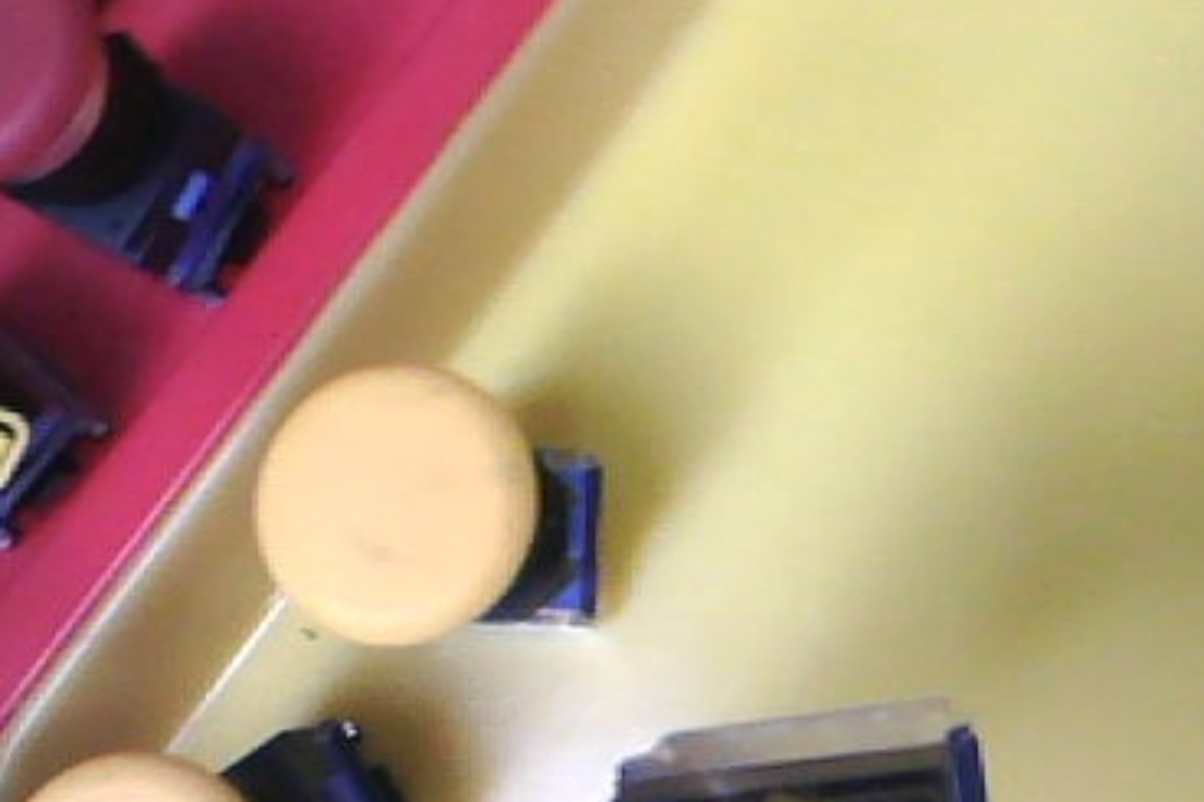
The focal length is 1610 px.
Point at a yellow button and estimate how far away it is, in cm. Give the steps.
Position in the image: (394, 505)
Edges: (256, 505), (534, 505)
Apparent span = 534 - 256 = 278 px
Physical span ≈ 3.8 cm
Distance from the camera = focal length × physical span / apparent span = 1610 × 3.8 / 278 = 22.0 cm
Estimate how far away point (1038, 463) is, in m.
0.284
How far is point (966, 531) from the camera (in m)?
0.285
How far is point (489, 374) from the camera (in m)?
0.297
